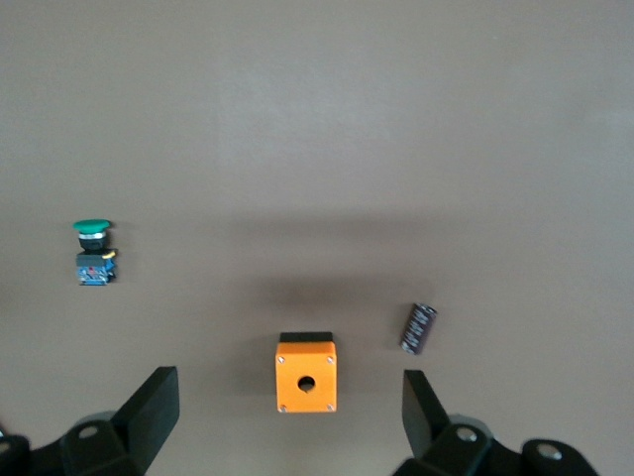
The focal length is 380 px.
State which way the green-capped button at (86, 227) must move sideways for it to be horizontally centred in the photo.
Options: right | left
right
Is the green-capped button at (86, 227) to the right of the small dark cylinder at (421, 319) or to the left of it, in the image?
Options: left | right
left
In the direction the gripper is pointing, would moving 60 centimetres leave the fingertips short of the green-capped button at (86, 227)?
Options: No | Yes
No
